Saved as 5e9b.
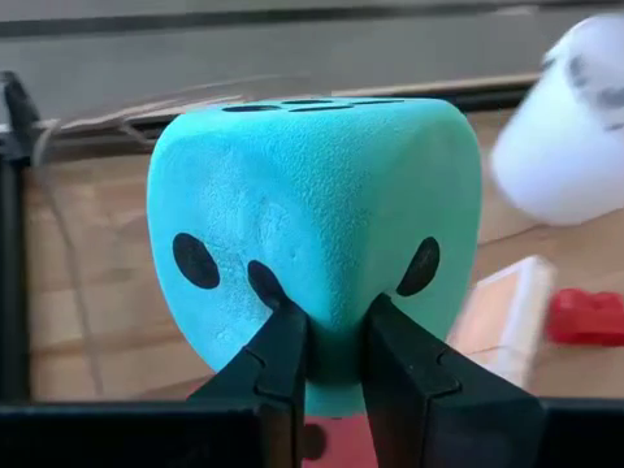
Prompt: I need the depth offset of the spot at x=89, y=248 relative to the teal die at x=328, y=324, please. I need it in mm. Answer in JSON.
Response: {"answer_mm": 215}

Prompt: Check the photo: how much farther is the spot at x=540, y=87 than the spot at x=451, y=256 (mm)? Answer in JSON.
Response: {"answer_mm": 225}

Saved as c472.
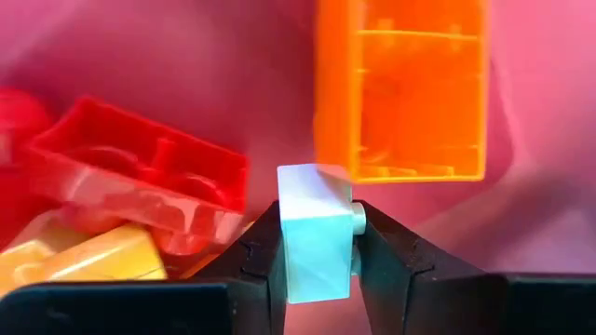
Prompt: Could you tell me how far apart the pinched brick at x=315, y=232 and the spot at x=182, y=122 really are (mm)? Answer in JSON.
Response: {"answer_mm": 69}

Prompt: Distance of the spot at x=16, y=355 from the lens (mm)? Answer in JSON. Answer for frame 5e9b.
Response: {"answer_mm": 255}

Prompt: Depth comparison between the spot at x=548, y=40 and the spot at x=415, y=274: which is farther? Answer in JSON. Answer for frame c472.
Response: {"answer": "spot at x=548, y=40"}

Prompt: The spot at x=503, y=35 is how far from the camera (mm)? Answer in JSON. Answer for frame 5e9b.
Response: {"answer_mm": 1855}

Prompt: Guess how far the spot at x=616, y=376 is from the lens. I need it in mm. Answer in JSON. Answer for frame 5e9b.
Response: {"answer_mm": 341}

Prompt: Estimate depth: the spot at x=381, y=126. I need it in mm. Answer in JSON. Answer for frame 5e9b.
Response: {"answer_mm": 86}

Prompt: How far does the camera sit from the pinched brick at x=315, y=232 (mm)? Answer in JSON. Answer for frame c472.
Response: {"answer_mm": 85}

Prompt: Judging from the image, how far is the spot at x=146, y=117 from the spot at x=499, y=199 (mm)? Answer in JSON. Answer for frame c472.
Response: {"answer_mm": 178}

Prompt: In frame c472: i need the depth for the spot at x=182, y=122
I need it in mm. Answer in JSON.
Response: {"answer_mm": 117}

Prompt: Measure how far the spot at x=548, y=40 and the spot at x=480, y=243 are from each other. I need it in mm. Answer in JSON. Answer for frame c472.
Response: {"answer_mm": 111}

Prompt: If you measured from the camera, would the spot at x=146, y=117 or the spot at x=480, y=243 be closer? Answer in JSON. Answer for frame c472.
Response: {"answer": "spot at x=146, y=117"}

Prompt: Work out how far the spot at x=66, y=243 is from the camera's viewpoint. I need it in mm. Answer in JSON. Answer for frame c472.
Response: {"answer_mm": 109}

